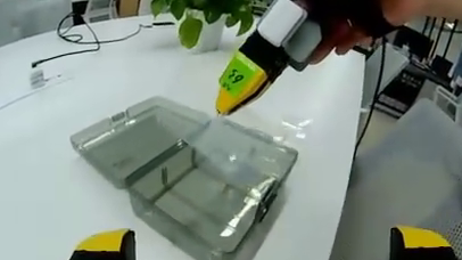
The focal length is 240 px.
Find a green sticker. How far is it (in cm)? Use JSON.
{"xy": [240, 70], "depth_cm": 16.8}
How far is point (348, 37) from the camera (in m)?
0.21
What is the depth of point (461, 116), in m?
1.83
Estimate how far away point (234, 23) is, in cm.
76.4
